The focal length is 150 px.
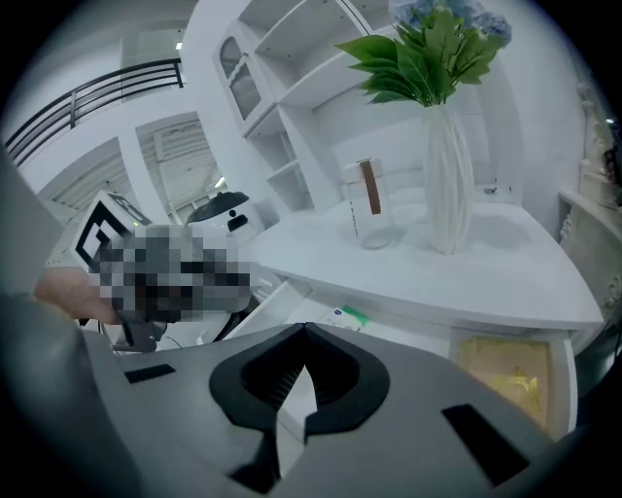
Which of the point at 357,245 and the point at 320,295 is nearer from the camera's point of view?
the point at 357,245

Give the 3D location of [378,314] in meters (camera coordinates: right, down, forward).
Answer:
(0.147, 0.137, 0.278)

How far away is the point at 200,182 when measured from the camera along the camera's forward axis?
343.7 cm

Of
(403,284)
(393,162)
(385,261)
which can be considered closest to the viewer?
(403,284)

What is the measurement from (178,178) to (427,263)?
4568mm

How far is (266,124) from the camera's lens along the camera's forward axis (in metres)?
0.558

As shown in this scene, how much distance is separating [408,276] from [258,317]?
311 millimetres

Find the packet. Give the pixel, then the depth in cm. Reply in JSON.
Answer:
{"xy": [348, 316], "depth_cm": 28.9}

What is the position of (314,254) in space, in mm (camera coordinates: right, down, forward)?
(13, 11, 340)

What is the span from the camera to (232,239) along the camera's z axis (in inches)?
39.49

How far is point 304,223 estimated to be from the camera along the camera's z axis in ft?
1.997

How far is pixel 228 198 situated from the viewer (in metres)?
0.986

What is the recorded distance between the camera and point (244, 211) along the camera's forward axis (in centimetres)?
106.6

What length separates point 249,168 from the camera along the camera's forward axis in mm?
1143

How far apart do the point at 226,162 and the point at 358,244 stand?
66.34 inches

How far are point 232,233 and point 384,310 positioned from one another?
3.452 feet

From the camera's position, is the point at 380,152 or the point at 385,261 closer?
the point at 385,261

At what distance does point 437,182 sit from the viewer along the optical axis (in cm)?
14.7
